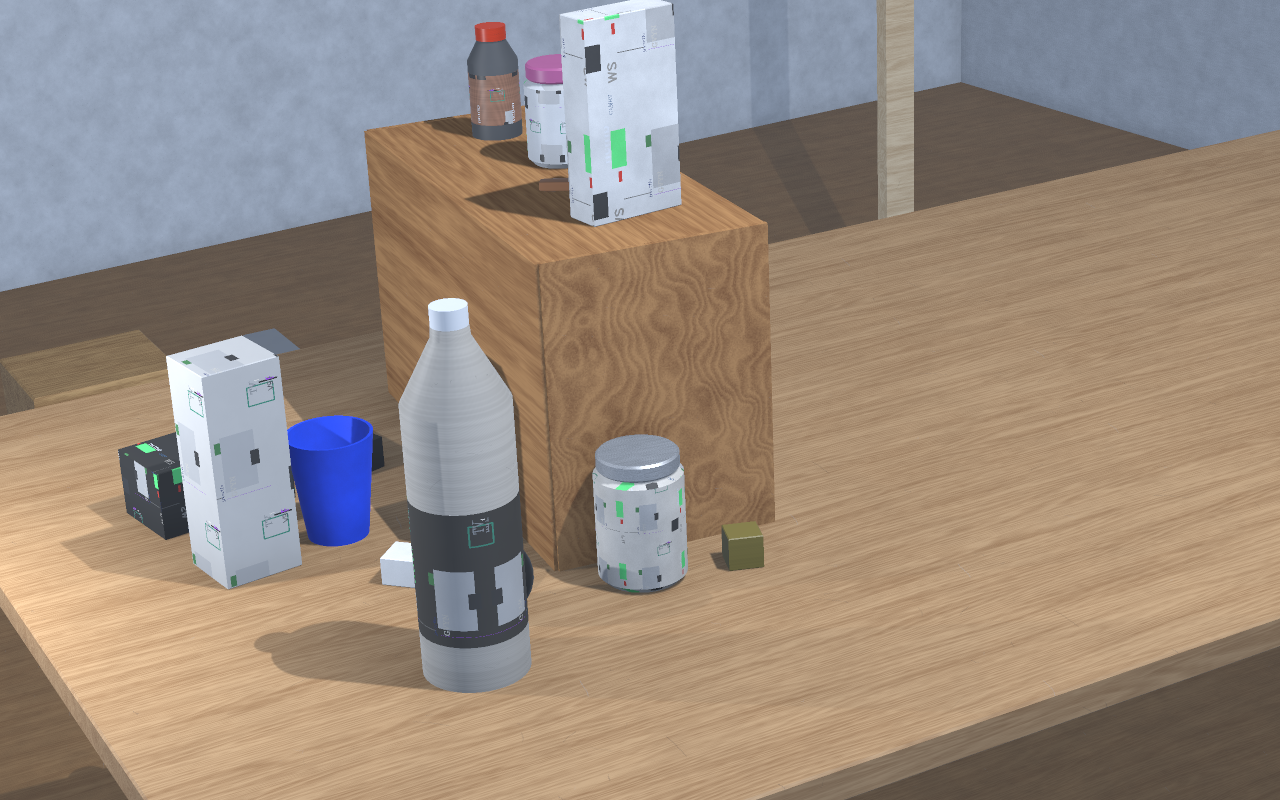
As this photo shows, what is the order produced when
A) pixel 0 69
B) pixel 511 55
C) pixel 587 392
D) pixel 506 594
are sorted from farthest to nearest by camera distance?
1. pixel 0 69
2. pixel 511 55
3. pixel 587 392
4. pixel 506 594

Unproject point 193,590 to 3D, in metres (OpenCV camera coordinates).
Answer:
(-0.391, 0.167, 2.012)

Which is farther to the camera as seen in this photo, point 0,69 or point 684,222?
point 0,69

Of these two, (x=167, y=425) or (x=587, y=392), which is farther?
(x=167, y=425)

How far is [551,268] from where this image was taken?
1912 millimetres

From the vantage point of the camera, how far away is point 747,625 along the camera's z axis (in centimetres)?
190.5

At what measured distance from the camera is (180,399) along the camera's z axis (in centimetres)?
198.3

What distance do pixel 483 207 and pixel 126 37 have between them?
3554 millimetres

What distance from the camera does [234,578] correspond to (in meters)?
2.010

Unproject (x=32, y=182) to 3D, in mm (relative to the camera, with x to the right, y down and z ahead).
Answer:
(-1418, -508, 5368)

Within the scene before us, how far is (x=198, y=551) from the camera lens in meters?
2.042

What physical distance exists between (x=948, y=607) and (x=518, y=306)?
444 mm

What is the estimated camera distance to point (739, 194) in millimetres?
5853

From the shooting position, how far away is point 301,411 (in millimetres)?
2385

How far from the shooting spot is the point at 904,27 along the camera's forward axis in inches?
177.13

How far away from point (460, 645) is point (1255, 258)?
1.285 m

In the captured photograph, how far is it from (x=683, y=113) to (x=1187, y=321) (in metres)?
3.873
